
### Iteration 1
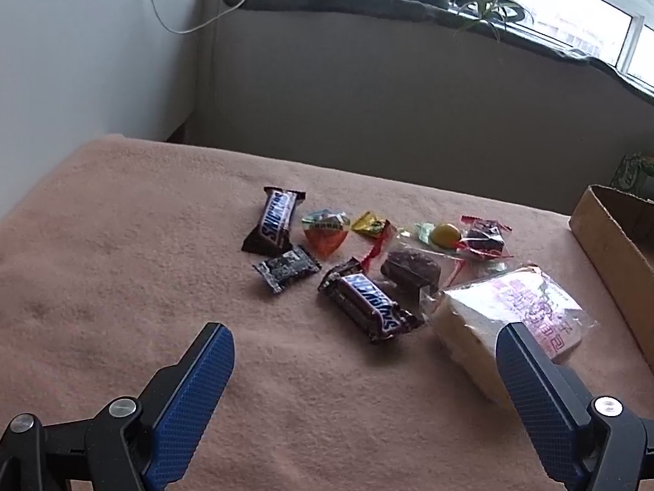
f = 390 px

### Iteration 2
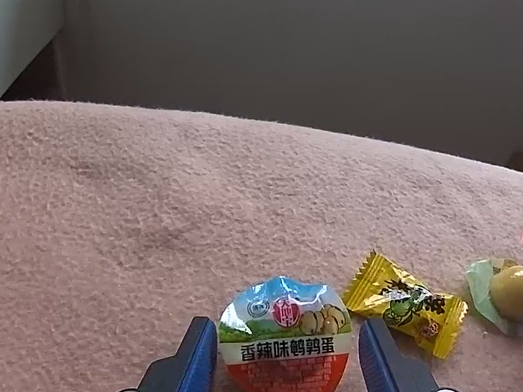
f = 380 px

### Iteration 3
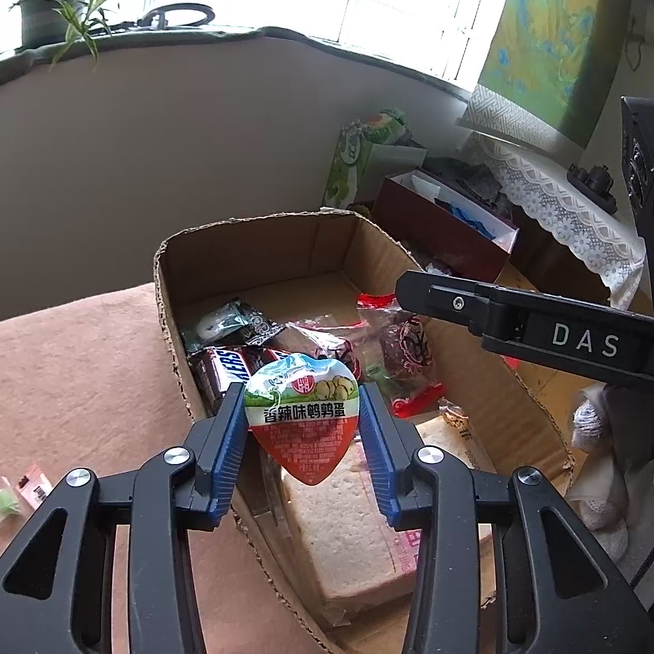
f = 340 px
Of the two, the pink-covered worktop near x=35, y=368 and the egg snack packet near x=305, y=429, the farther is the pink-covered worktop.
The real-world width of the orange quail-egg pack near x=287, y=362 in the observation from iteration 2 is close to 4 cm.
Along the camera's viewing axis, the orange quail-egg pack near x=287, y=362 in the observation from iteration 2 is 11 cm out.
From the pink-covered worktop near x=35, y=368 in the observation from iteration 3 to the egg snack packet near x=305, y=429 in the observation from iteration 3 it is 20 cm.
